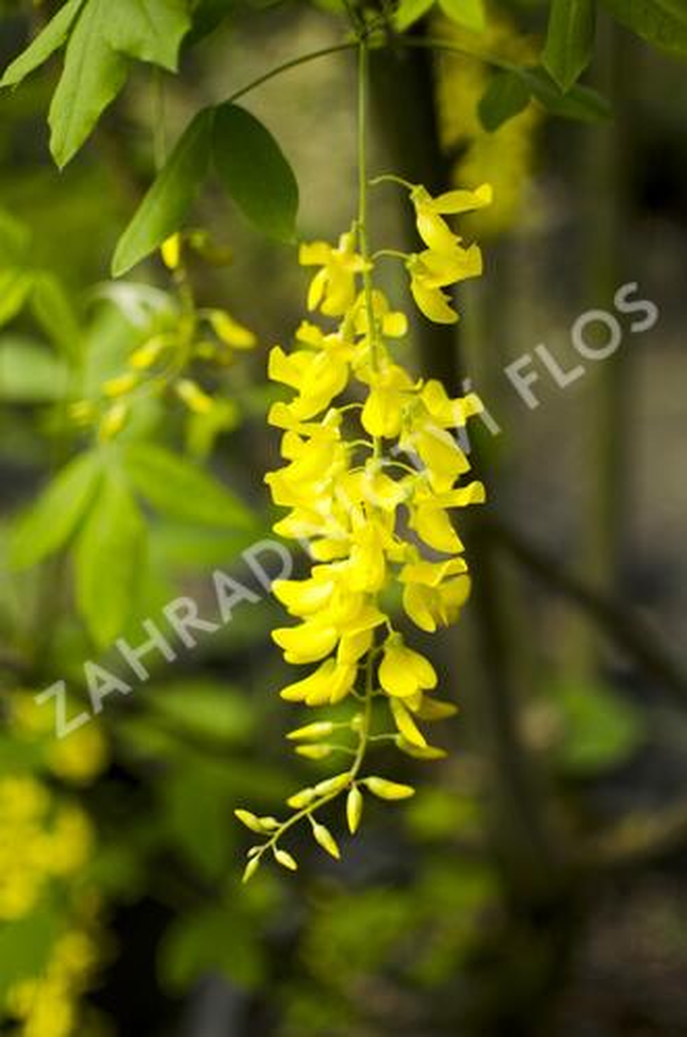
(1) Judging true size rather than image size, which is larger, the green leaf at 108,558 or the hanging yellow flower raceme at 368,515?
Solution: The hanging yellow flower raceme.
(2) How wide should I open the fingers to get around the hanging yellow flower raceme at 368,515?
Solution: 4.9 cm.
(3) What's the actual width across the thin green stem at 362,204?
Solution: 0.2 cm.
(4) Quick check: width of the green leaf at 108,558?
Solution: 2.2 cm.
